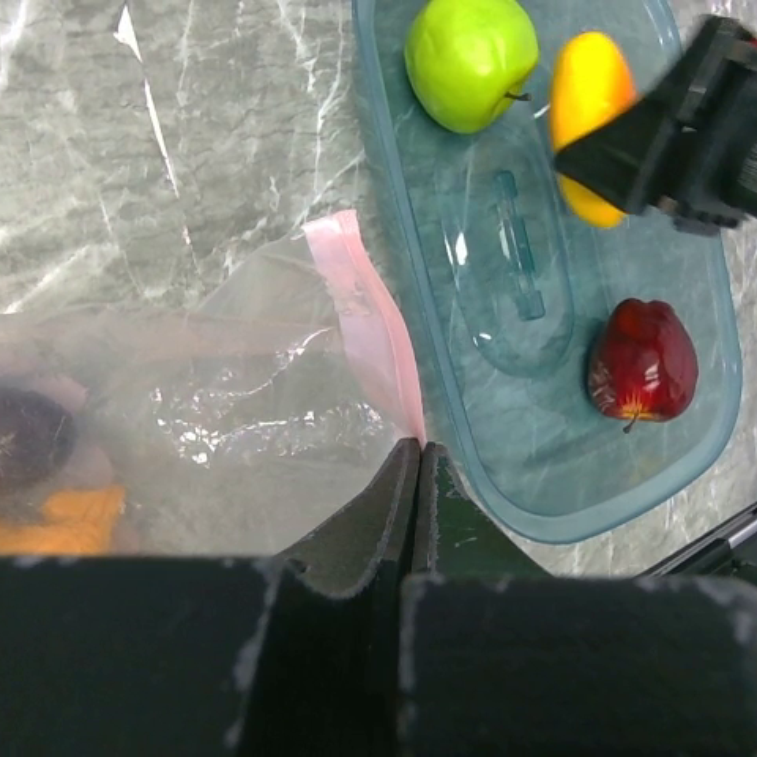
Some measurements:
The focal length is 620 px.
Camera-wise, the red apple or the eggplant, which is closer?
the eggplant
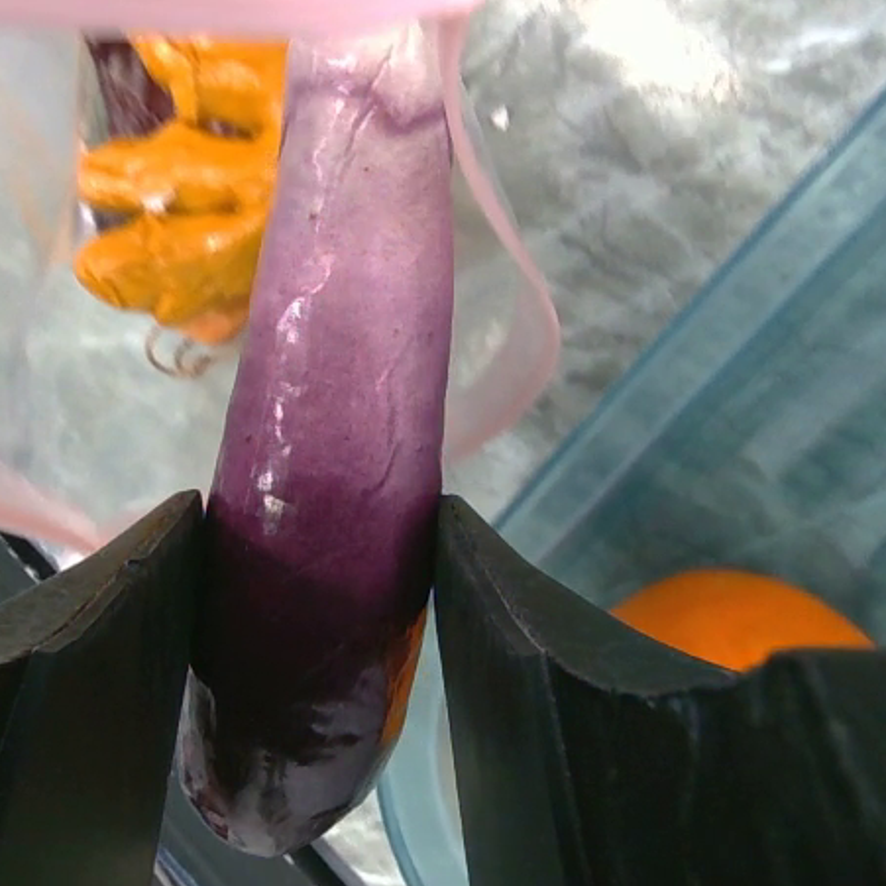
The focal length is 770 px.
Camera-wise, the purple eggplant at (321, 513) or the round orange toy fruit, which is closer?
the purple eggplant
